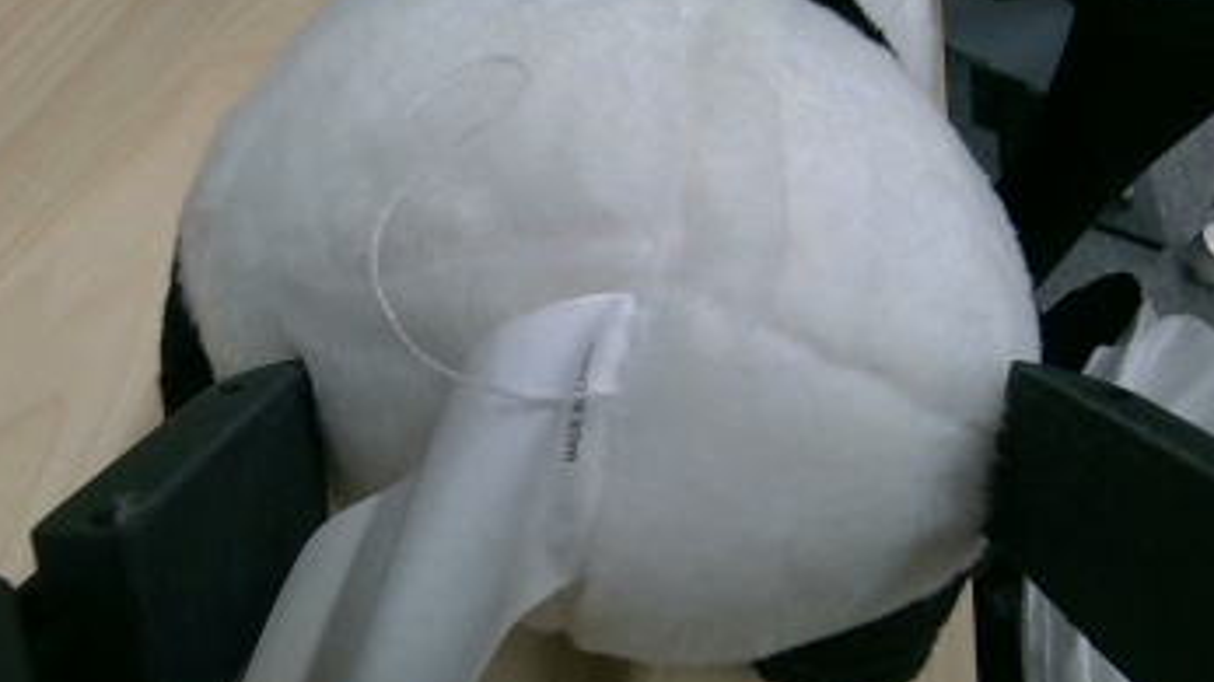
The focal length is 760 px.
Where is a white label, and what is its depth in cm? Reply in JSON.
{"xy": [509, 449], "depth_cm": 7.4}
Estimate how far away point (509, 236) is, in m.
0.078
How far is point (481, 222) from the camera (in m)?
0.078
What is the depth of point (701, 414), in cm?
7.8
